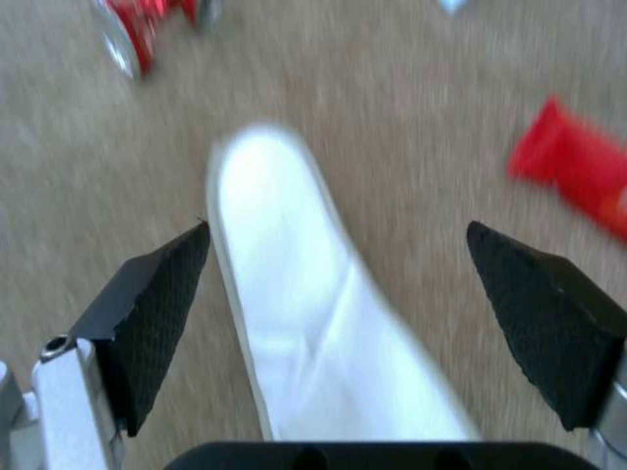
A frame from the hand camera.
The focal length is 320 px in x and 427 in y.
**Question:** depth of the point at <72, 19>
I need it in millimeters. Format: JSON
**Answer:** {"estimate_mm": 294}

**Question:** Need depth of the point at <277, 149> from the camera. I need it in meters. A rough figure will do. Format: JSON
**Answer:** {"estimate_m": 0.21}

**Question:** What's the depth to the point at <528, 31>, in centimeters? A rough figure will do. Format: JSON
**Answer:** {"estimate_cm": 28}

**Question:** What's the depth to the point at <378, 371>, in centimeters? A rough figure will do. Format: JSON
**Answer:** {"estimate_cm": 16}

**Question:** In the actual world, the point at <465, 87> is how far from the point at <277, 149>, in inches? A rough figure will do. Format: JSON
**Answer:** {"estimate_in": 7}

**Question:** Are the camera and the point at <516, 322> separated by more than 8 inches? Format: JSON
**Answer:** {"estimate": false}

